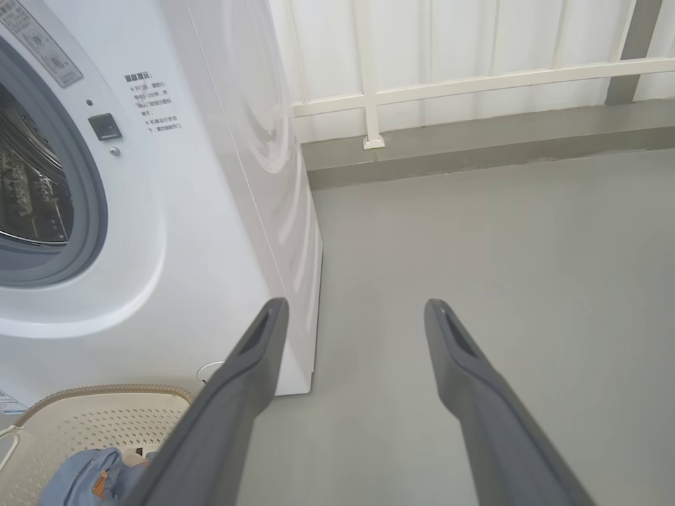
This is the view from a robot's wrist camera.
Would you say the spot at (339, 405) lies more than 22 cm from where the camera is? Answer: Yep.
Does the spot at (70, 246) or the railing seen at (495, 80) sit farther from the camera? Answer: The railing seen at (495, 80).
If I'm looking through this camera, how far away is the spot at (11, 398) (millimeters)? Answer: 556 mm.
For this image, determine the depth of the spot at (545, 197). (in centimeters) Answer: 84.3 cm.
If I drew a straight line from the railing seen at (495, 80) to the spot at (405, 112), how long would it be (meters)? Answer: 0.283 m.
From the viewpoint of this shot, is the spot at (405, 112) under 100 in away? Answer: Yep.
